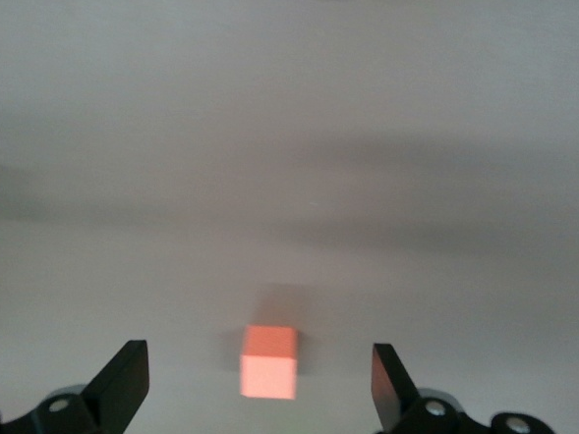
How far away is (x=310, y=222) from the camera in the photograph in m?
0.447

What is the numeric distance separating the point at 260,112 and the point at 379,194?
0.533 ft

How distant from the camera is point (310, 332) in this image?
507 millimetres

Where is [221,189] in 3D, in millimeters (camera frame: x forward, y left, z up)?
(432, 77, 31)

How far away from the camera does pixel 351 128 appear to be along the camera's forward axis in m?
0.405

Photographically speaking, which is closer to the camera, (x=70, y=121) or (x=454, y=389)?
(x=70, y=121)

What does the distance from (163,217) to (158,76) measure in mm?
157

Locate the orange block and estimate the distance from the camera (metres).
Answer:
[268,362], 0.456 metres

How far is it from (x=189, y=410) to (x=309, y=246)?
32.2 centimetres

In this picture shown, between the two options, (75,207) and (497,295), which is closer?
(75,207)

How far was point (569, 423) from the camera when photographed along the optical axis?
0.568 meters

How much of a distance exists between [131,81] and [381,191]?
29.4 centimetres

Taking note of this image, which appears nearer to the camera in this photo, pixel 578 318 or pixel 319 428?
pixel 578 318

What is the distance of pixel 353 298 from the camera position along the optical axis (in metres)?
0.486

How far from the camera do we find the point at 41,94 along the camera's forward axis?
392mm

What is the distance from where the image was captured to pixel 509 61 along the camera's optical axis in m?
0.379

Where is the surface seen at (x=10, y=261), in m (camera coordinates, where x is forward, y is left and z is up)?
(0.467, 0.346, -0.055)

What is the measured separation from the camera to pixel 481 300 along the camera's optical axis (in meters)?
0.487
